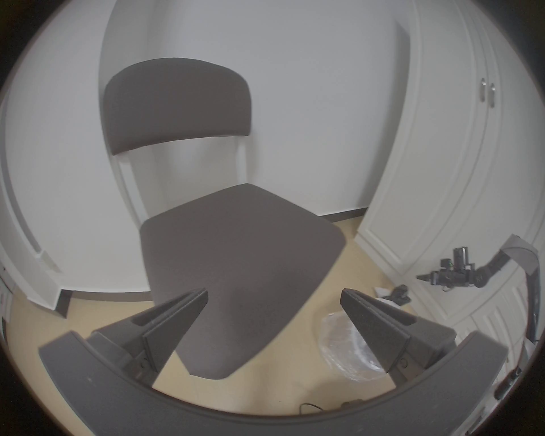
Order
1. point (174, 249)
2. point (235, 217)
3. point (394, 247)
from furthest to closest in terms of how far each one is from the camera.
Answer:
point (394, 247) > point (235, 217) > point (174, 249)

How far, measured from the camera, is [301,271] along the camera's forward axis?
0.232 m

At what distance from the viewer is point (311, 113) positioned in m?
0.557

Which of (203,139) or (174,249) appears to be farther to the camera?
(203,139)

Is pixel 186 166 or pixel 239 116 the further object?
pixel 186 166

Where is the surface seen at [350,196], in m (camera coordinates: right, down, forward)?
(0.572, -0.162, 0.987)

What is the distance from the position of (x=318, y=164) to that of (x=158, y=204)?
80.1cm

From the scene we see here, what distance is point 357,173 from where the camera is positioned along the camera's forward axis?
877 millimetres

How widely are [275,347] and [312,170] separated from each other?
0.828m

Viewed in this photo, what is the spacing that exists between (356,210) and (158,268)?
129.5 centimetres

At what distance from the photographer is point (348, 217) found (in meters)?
1.140

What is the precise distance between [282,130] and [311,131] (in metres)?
0.147

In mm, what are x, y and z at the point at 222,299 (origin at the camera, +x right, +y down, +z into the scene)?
(-69, 113, 181)

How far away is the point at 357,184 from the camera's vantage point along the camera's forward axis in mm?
940

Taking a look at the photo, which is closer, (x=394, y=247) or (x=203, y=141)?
(x=203, y=141)

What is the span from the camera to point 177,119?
0.254 meters

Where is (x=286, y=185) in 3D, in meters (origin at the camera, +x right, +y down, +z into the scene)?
(0.075, -0.170, 0.748)

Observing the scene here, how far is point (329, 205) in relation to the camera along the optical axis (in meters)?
0.967

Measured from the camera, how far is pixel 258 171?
25.56 inches

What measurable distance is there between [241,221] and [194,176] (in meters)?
0.387

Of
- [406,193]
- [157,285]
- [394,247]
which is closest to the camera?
[157,285]

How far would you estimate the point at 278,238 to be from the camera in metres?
0.291

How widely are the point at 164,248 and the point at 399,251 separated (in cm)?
97.4
